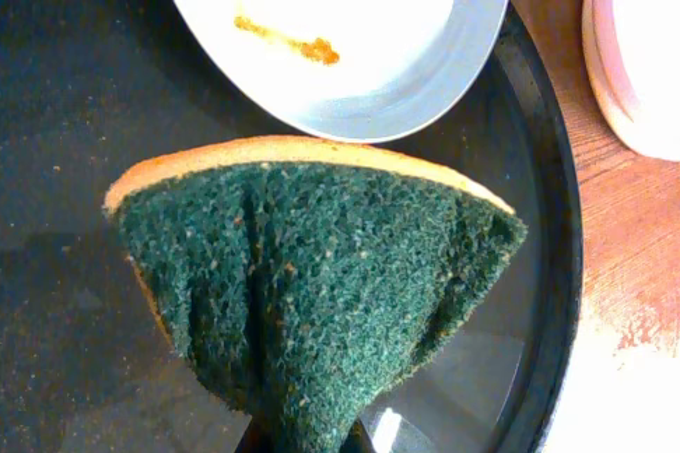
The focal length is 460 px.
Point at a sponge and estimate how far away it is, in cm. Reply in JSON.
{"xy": [323, 280], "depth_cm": 7.1}
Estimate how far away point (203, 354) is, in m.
0.074
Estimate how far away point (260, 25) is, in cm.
19.7
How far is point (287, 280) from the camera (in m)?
0.070
